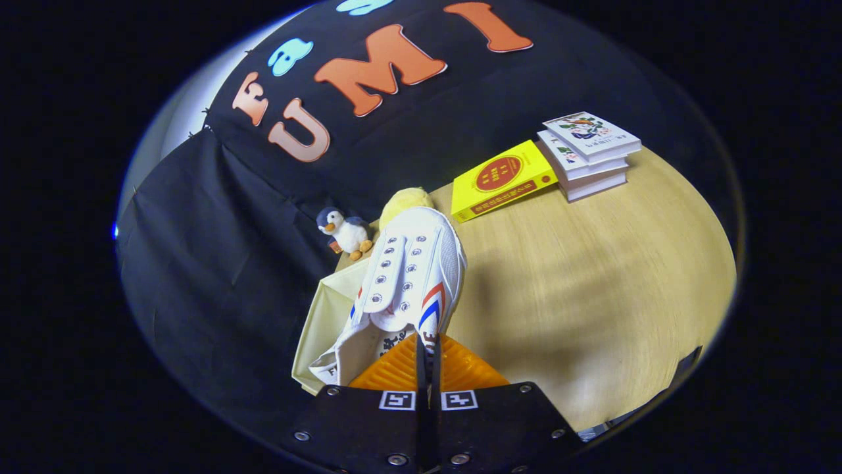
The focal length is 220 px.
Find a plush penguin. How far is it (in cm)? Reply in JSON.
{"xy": [346, 229], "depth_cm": 68.1}
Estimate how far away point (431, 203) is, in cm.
56.3
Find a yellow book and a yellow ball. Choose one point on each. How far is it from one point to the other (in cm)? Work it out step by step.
Yellow book: pixel (516, 173), depth ~ 42.4 cm
Yellow ball: pixel (410, 198), depth ~ 53.5 cm
Offset across the image ~ 24.2 cm
Depth offset = 53.5 - 42.4 = 11.1 cm
Total distance = sqrt(offset across the image**2 + depth offset**2) = sqrt(24.2**2 + 11.1**2) = 26.6 cm
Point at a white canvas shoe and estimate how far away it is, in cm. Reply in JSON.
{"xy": [408, 297], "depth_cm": 14.6}
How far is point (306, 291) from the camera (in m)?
1.007
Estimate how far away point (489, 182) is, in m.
0.476
